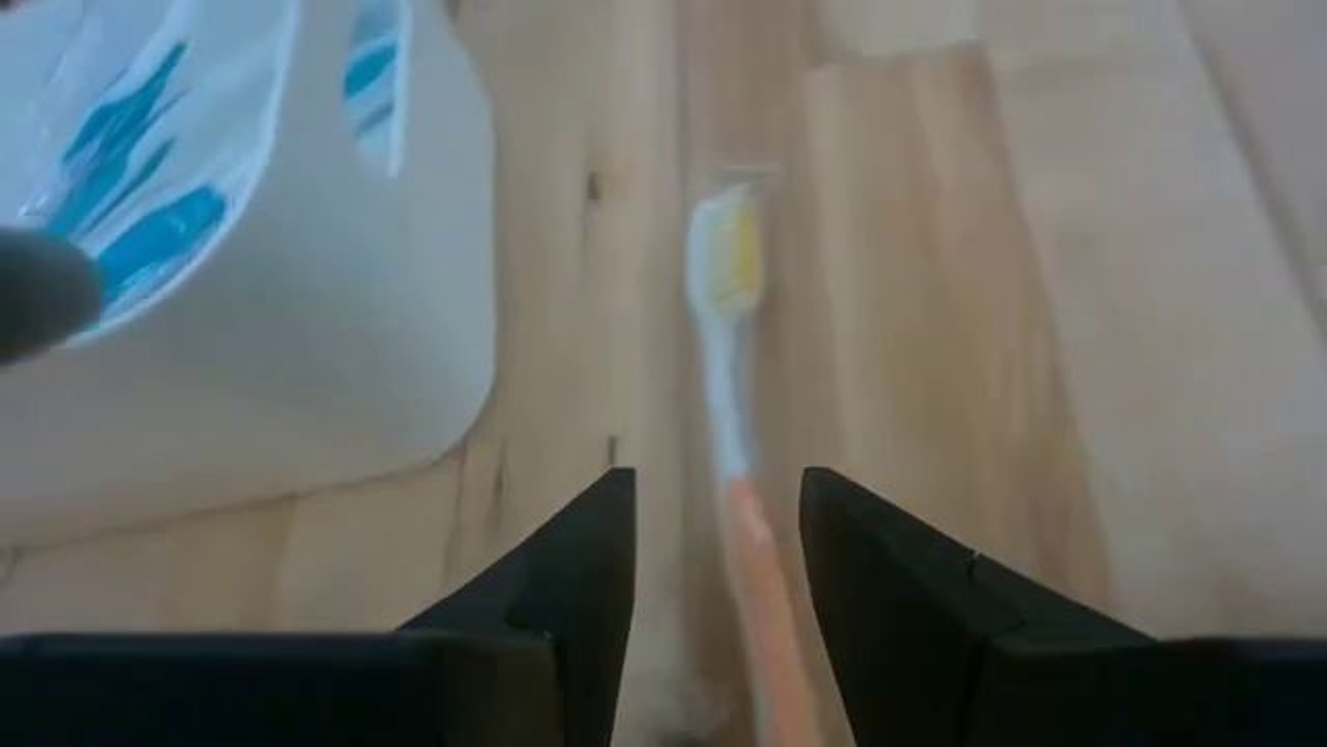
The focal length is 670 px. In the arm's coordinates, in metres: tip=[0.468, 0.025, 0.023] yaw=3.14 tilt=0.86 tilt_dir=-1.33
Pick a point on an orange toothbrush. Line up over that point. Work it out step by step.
Orange toothbrush: pixel (730, 449)
Where the gripper would land: (758, 537)
Error right in the image ~ -0.004 m
Error up in the image ~ 0.019 m
Image right, in the arm's axes = (cos(yaw), sin(yaw)) = (cos(3.14), sin(3.14)) = (-1.000, 0.002)
Image up, in the arm's axes = (-sin(yaw), cos(yaw)) = (-0.002, -1.000)
Move = error right * image right + error up * image up = -0.004 * (-1.000, 0.002) + 0.019 * (-0.002, -1.000) = (0.004, -0.019) m
Target = tip + move = (0.468, 0.025) + (0.004, -0.019) = (0.472, 0.006) m
Length of the move = sqrt(0.004**2 + (-0.019)**2) = 0.019 m
Lined up before moving (within 0.02 m)? 0.019 < 0.02, so yes
